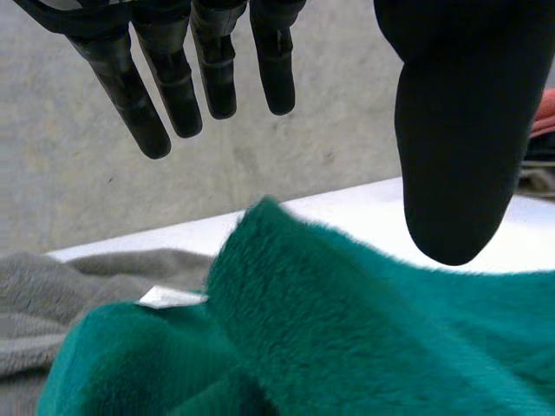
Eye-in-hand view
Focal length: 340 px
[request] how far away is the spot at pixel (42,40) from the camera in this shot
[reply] 505 mm
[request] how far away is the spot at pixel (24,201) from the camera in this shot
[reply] 538 mm
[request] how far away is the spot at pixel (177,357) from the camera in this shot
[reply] 184 mm
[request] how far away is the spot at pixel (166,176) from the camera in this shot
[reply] 608 mm
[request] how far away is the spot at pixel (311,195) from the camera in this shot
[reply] 721 mm
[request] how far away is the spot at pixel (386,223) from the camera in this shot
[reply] 468 mm
